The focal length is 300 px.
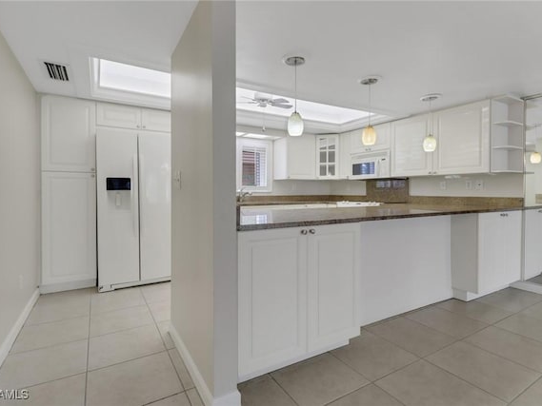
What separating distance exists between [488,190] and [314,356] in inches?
122

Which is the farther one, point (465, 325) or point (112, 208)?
point (112, 208)

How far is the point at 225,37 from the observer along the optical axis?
4.76 ft

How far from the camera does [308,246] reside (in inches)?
72.3

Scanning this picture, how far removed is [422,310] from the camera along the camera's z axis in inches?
110

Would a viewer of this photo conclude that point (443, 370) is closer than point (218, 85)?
No

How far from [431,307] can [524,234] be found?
1.51 metres

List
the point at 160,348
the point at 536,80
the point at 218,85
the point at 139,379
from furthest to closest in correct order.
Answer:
the point at 536,80, the point at 160,348, the point at 139,379, the point at 218,85

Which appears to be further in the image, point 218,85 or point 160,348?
point 160,348

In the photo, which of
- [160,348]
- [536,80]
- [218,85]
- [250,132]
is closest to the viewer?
[218,85]

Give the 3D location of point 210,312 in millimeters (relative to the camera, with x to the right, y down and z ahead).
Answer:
(-304, 555, 1503)

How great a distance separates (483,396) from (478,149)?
2650 mm

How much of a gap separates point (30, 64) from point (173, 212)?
177 centimetres

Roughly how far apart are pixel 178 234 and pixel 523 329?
9.22ft

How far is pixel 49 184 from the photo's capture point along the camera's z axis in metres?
3.16

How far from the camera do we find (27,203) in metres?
2.63

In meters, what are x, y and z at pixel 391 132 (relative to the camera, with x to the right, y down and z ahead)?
(1.75, -1.02, 4.34)

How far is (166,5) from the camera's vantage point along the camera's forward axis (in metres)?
1.67

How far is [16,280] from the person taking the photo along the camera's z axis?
2293mm

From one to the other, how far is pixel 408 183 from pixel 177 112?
368cm

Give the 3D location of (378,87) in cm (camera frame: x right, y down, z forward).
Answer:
(109, -118, 304)

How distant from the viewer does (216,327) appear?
1.48 meters

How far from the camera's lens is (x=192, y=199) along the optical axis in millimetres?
1763
